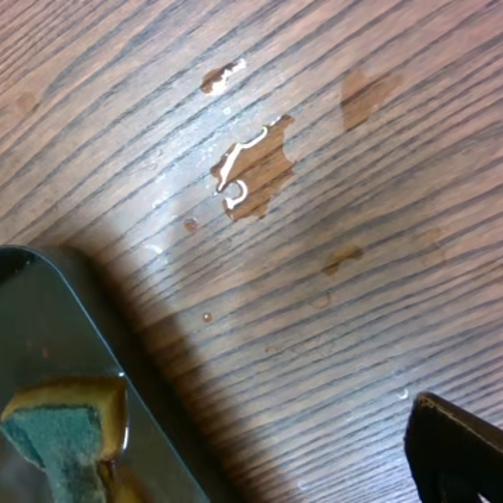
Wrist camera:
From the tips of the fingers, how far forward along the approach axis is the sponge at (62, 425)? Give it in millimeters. Approx. 72 millimeters
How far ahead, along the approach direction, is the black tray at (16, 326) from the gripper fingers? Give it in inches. Approx. 4.5 inches
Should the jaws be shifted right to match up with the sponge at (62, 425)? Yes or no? No
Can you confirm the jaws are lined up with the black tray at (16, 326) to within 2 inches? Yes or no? No
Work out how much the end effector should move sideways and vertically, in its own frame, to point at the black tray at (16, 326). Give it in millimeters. Left 85 millimeters and down 55 millimeters
